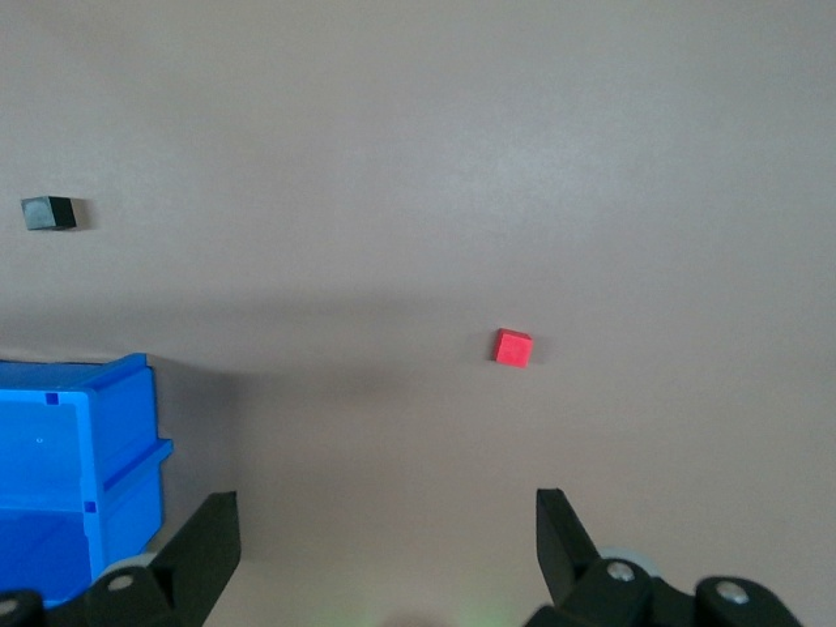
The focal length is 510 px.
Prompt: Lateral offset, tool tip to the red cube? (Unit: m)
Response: right: 0.122

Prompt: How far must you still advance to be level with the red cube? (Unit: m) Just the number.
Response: 0.422

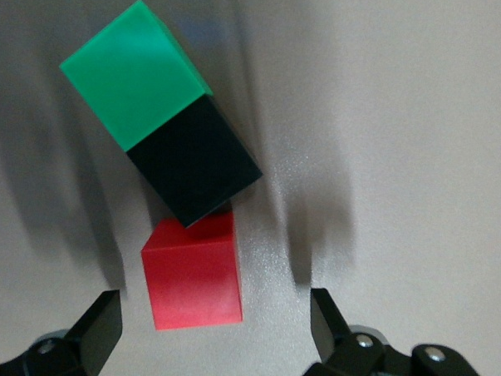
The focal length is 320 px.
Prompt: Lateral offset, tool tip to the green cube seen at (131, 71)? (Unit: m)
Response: left: 0.023

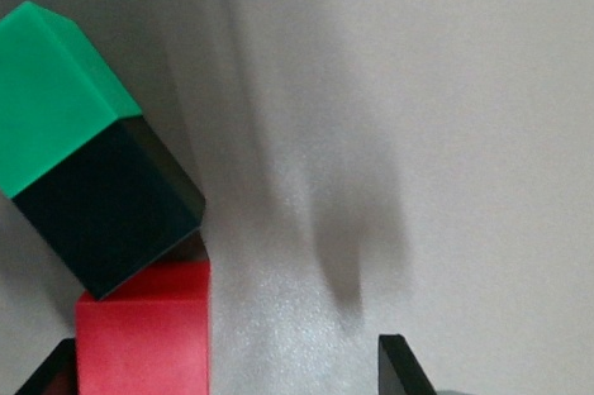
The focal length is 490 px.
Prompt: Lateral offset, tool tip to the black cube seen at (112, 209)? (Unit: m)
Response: left: 0.028

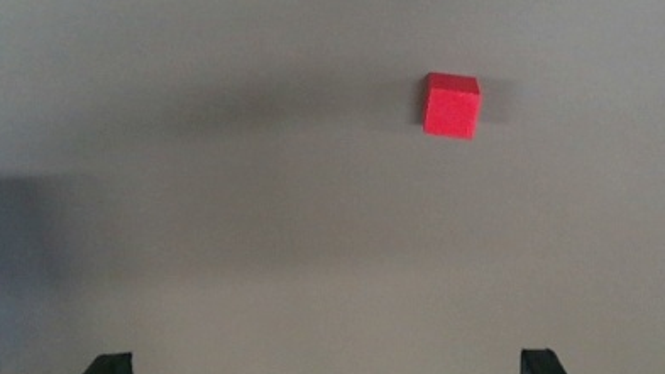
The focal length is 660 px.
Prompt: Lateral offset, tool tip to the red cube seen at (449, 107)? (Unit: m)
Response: right: 0.068

